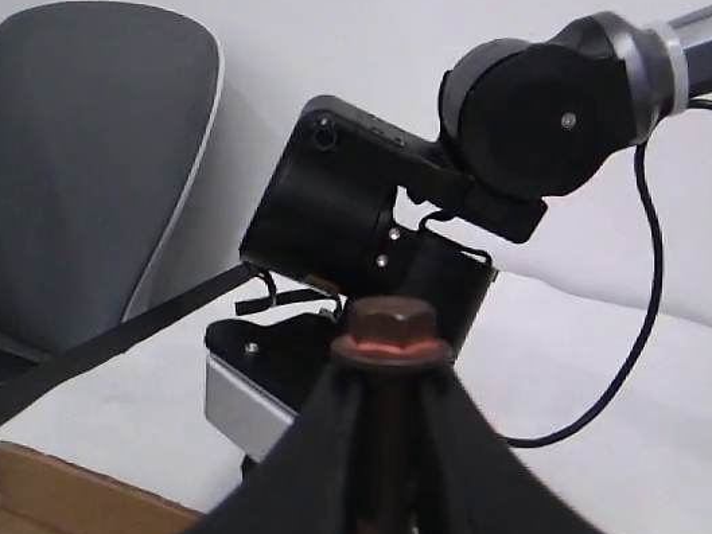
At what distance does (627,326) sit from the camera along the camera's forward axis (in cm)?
71.3

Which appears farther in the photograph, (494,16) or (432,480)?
(494,16)

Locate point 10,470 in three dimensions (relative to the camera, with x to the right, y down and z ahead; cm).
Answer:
(-19.6, 11.5, 39.7)

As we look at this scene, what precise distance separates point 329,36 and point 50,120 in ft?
1.351

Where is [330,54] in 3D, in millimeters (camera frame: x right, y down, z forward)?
(-31, -259, 796)

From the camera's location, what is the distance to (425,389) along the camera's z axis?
105mm

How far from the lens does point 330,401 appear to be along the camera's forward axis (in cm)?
10.0

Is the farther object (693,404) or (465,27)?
(465,27)

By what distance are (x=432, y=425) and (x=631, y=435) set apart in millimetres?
497

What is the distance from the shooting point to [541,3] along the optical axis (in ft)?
2.185

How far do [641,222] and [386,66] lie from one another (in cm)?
33.8

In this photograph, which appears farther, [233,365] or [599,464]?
[599,464]

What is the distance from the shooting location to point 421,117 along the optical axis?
30.53 inches

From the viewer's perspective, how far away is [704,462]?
51.2cm

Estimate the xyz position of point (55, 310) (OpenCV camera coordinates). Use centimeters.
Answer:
(-40.4, 5.7, 92.6)

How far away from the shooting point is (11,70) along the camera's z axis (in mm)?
962

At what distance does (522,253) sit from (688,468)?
1.121ft

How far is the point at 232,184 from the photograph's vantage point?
947 millimetres

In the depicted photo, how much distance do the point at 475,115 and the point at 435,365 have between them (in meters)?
0.168

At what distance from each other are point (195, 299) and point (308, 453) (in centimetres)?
60.1

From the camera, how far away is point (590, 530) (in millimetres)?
71

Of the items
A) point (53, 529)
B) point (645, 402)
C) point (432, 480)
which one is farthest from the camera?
point (645, 402)

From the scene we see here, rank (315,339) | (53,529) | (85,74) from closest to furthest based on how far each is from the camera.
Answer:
(315,339) < (53,529) < (85,74)
